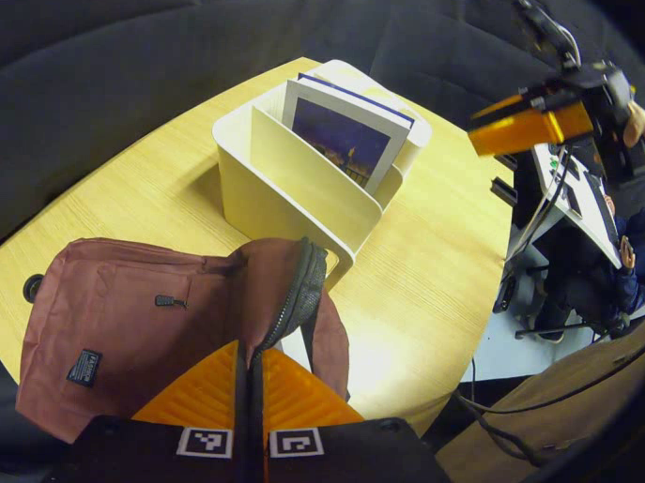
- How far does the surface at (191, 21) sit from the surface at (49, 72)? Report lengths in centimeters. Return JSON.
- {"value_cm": 26.9}
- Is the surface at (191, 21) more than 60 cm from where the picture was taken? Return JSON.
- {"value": false}
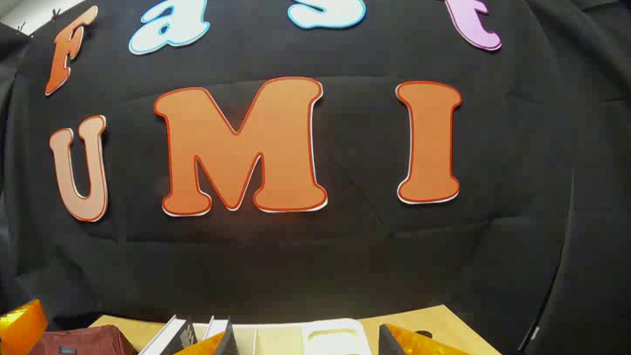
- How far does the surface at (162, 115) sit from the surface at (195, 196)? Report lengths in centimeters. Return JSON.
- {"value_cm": 21.3}
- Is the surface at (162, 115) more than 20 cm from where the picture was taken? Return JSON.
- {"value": true}
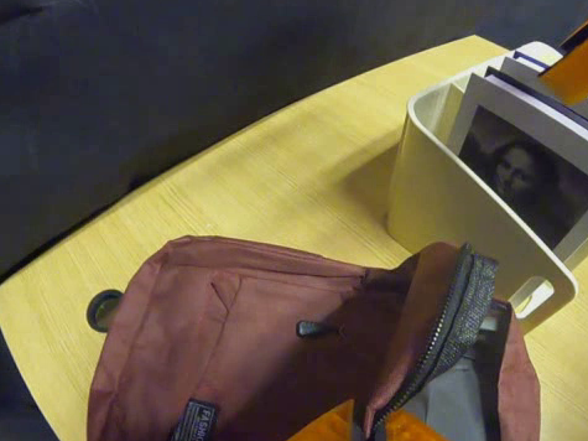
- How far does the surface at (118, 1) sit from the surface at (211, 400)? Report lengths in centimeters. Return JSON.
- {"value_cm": 37.2}
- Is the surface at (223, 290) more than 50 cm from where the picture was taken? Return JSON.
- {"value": false}
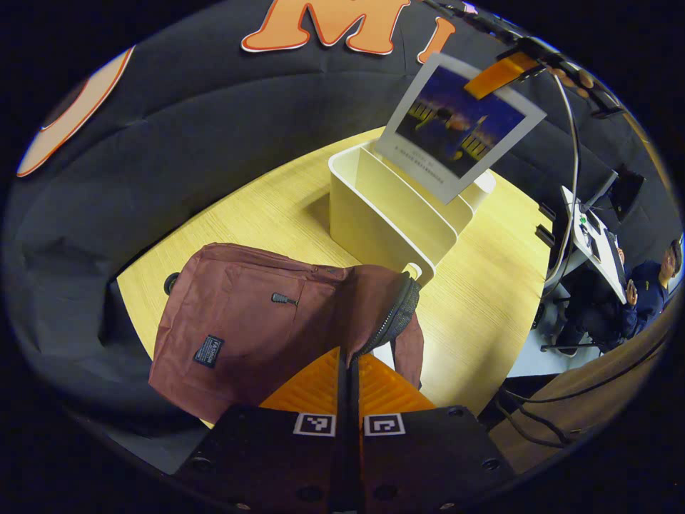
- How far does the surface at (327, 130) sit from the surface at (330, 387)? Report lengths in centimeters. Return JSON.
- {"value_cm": 67.8}
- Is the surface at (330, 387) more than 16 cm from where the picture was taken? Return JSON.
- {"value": false}
